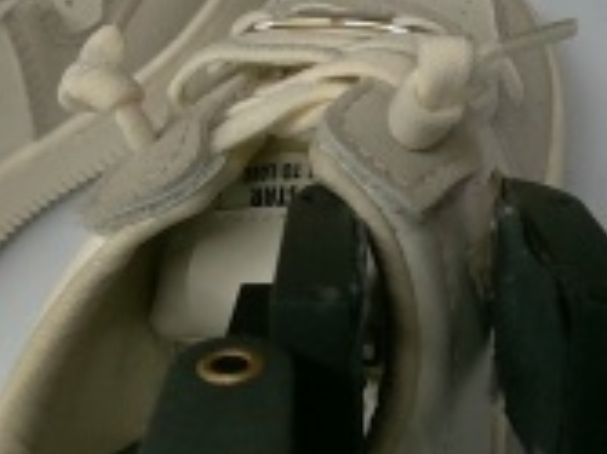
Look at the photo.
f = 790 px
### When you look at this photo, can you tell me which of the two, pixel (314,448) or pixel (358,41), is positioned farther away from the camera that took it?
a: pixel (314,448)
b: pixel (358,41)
b: pixel (358,41)

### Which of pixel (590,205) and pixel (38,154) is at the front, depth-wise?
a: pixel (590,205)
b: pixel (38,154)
a: pixel (590,205)

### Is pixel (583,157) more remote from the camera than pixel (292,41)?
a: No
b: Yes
b: Yes

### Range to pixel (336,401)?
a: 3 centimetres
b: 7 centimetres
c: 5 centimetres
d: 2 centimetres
b: 7 centimetres

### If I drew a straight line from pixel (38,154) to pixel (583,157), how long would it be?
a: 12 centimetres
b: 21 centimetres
a: 12 centimetres

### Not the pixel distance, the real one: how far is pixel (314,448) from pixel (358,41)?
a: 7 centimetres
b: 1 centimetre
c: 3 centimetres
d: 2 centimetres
a: 7 centimetres

